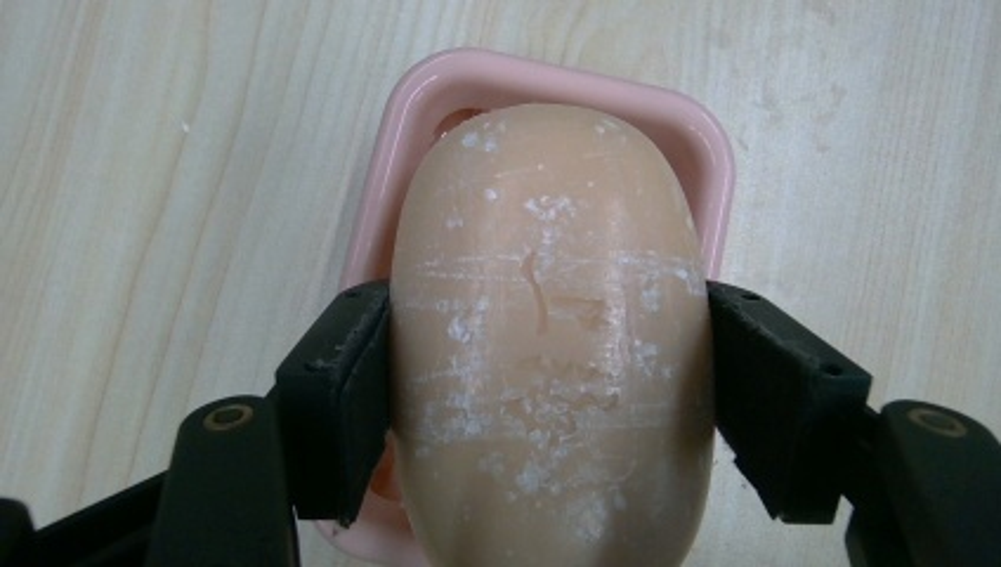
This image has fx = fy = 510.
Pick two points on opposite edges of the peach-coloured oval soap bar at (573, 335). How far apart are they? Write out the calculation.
Physical size ≈ 5.1 cm
Edges: (393, 335), (709, 335)
Size in the image = 709 − 393 = 316 px
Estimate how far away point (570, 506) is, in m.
0.071
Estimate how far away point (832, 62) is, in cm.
15.4
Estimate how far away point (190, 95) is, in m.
0.154
